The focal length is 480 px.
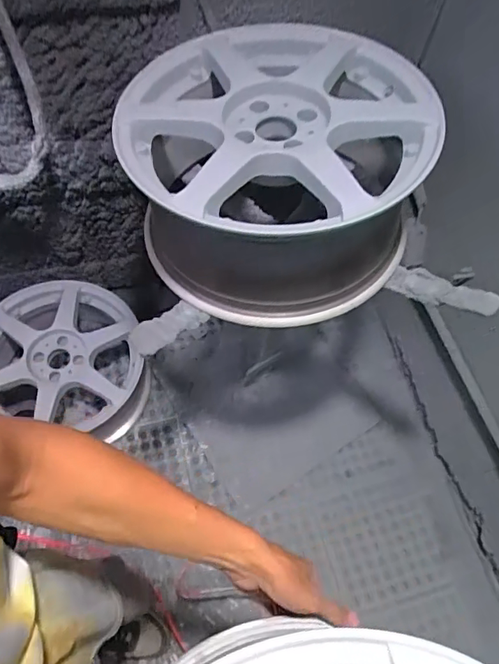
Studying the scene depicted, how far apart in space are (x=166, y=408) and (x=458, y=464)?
0.867 metres

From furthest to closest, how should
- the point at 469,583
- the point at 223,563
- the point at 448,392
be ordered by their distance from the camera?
1. the point at 448,392
2. the point at 469,583
3. the point at 223,563

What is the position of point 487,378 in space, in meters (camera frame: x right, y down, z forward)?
(0.550, 0.107, 1.114)

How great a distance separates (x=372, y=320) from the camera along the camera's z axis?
160.3 cm

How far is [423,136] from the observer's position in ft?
2.125

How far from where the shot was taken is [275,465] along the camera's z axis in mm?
1427

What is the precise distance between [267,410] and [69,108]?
0.971 m

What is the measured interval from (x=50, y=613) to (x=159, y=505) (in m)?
0.179

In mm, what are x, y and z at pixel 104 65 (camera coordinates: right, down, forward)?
(-283, -522, 942)

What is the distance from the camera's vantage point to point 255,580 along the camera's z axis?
1.560 ft

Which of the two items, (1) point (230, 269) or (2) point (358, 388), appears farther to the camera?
(2) point (358, 388)

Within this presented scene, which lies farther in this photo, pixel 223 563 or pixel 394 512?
pixel 394 512

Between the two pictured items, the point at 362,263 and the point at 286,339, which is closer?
the point at 362,263

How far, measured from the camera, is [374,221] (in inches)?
27.25

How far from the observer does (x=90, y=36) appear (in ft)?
2.861

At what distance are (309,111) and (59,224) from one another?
2.569ft

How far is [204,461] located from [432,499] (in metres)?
0.663

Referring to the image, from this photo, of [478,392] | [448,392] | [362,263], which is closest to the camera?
[362,263]

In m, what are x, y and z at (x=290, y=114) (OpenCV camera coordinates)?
(0.059, -0.319, 0.705)

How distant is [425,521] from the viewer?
1352 mm

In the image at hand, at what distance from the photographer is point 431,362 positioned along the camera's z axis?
1524 mm

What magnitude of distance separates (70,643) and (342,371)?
119.3cm

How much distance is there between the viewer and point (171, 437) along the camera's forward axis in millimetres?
1415
